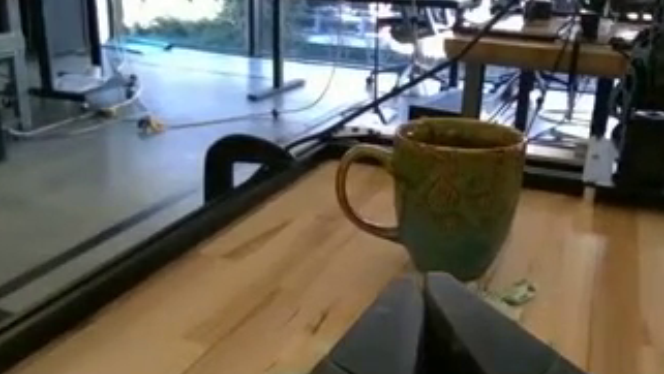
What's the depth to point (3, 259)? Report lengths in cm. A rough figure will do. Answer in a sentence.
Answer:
Point (3, 259) is at a depth of 259 cm.
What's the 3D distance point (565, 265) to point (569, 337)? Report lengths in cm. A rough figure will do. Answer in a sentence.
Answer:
Point (565, 265) and point (569, 337) are 12 cm apart.
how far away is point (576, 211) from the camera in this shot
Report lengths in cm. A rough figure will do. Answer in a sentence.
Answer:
Relative to the camera, point (576, 211) sits at a depth of 68 cm.
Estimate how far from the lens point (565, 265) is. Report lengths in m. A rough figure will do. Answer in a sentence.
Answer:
The range from the camera to point (565, 265) is 0.56 m.
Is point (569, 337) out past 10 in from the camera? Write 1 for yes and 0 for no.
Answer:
1
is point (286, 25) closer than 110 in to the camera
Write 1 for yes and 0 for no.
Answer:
0
